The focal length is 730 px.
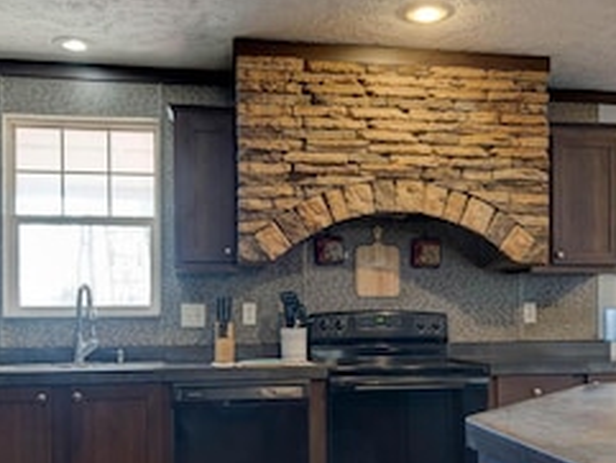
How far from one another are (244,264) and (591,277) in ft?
7.13

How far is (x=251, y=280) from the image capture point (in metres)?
4.16

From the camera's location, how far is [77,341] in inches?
154

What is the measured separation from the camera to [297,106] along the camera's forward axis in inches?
150

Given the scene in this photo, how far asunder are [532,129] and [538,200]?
39 cm

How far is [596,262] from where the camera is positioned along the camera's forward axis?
416 centimetres

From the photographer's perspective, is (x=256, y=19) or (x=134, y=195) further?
(x=134, y=195)

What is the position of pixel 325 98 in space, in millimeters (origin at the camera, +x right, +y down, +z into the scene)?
(105, -653, 3833)

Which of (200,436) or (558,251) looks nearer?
(200,436)

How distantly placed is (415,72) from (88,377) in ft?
7.31

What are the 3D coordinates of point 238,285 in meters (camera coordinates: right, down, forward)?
(-0.38, 0.32, 4.15)

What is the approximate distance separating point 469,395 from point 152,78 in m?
2.43

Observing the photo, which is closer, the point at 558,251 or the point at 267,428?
the point at 267,428

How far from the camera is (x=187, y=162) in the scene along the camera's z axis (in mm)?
3961

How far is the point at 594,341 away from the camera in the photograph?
437 cm

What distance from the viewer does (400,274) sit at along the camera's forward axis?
4238 mm

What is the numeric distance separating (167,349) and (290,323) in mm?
703

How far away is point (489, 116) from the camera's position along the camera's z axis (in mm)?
3957

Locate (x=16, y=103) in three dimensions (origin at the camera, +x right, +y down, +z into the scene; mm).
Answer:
(-1554, -659, 4190)

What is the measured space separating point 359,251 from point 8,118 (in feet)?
6.64

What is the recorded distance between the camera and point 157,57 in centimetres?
409
